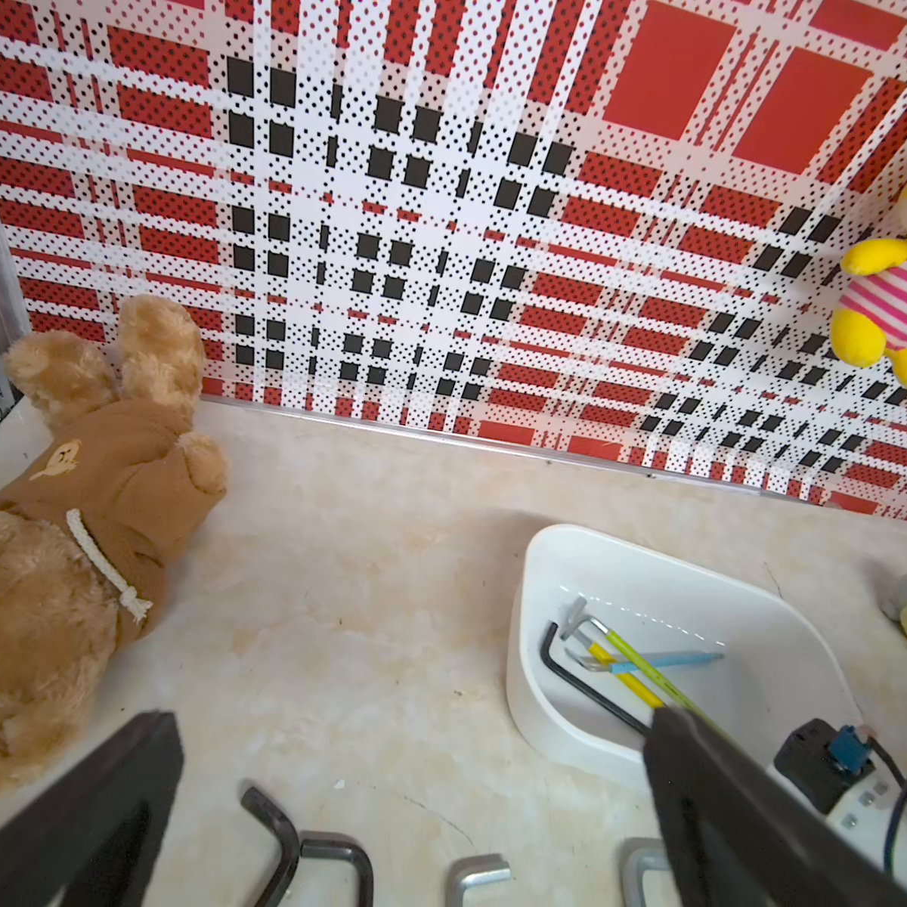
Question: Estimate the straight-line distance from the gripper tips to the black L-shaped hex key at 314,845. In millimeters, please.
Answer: Roughly 258 millimeters.

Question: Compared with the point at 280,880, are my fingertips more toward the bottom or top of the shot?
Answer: The fingertips are nearer the top of the shot than the point at 280,880.

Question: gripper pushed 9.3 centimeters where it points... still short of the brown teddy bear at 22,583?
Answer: Yes

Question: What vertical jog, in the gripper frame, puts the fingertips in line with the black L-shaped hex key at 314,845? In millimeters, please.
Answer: It's 232 millimeters down.

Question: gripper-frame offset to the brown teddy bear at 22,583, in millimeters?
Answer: Shift 201 millimeters left, 90 millimeters down and 144 millimeters forward.

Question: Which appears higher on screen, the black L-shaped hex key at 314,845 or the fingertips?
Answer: The fingertips are higher in the shot.

